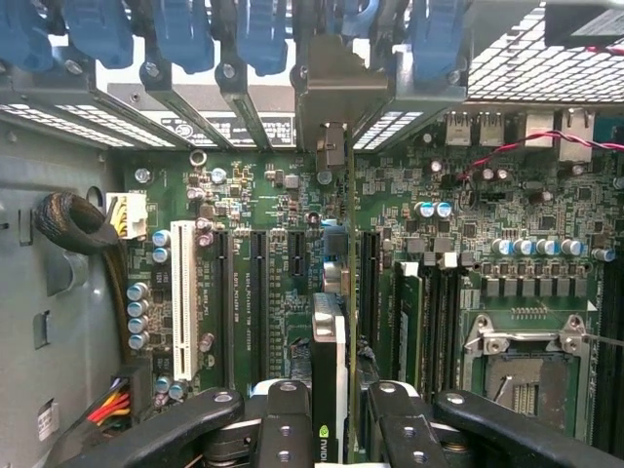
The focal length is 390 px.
> What is the Euclidean distance between the point at (579, 250) and the point at (537, 88) in inches? Reply in plain English.
The distance from the point at (579, 250) to the point at (537, 88) is 4.1 in.
> Could you estimate how far the point at (136, 98) is from the camera in inches? Reply in plain English.
Seen from the camera, the point at (136, 98) lies at a depth of 8.3 in.
> Depth reading at the point at (579, 250) in inches? Reply in plain English.
From the lens, the point at (579, 250) is about 8.4 in away.
> how far away is the point at (537, 88) from the camera in this shot
Measure in inches. Reply in plain English.
The distance between the camera and the point at (537, 88) comes out to 6.3 in.
> What's the range from the camera to the point at (531, 28) in inches? Reply in plain English.
The depth of the point at (531, 28) is 4.1 in.
> From where this photo was taken, how far away is the point at (218, 29) in inches? Reply in plain English.
Looking through the camera, the point at (218, 29) is about 3.8 in away.
> In terms of distance to the camera, which is greater: the point at (196, 257) or the point at (58, 211)? Reply in plain English.
Between the point at (196, 257) and the point at (58, 211), the greater distance from the camera belongs to the point at (196, 257).
